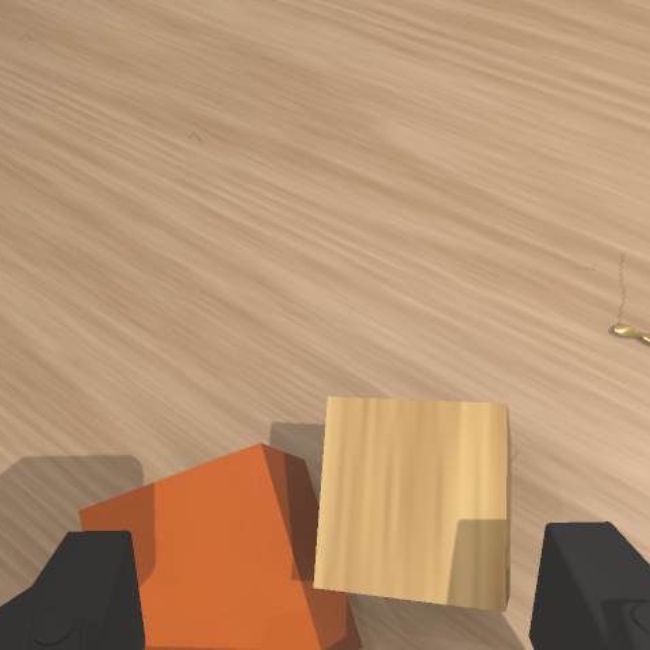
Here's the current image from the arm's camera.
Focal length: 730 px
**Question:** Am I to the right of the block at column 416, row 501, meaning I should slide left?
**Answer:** nope

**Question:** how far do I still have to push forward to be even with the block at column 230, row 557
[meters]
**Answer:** 0.046 m

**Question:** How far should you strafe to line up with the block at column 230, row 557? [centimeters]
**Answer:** left 2.0 cm

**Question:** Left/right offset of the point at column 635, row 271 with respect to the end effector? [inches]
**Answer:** right 3.4 in

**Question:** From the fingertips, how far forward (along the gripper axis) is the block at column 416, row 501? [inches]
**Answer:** 1.2 in

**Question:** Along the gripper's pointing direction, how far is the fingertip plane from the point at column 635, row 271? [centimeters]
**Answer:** 9.9 cm

